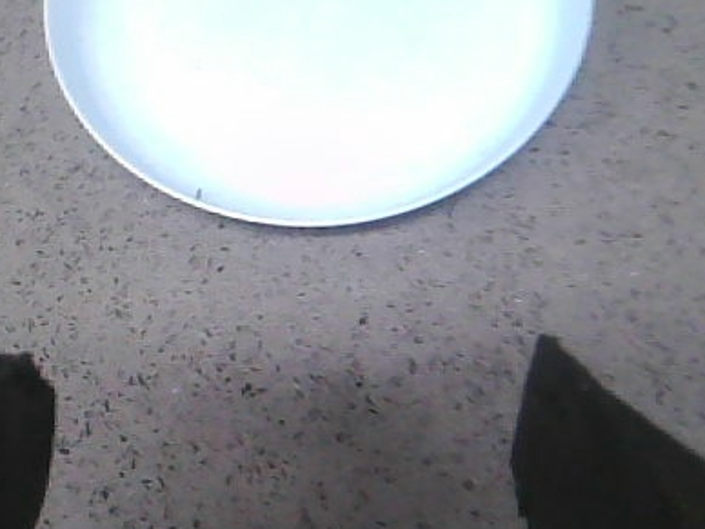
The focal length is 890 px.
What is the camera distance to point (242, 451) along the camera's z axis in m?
0.262

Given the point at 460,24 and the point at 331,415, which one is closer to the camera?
the point at 331,415

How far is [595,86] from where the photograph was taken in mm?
307

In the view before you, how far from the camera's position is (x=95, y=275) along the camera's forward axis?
0.283 m

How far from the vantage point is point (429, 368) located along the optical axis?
27.0 centimetres

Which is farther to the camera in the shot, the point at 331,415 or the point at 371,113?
the point at 371,113

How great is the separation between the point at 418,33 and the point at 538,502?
232 mm

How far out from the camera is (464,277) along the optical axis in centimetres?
28.1

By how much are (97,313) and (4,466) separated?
183mm

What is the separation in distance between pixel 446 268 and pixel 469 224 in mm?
17

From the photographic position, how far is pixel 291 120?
303 mm

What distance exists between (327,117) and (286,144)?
0.018m

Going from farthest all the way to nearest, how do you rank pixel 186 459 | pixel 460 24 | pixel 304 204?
pixel 460 24 > pixel 304 204 > pixel 186 459

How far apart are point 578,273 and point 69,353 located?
15.9 cm

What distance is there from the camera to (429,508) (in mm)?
256

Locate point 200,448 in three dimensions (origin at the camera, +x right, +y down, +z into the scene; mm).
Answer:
(-45, 54, 262)

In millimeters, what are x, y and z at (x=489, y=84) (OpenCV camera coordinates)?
(46, -61, 305)

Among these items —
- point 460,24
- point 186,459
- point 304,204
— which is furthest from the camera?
point 460,24

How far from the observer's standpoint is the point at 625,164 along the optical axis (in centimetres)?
29.4

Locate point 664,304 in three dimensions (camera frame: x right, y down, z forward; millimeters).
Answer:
(92, 12, 276)

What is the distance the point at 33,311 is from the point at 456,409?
0.135 meters

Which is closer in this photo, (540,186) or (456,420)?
(456,420)

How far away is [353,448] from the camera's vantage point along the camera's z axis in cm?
26.2
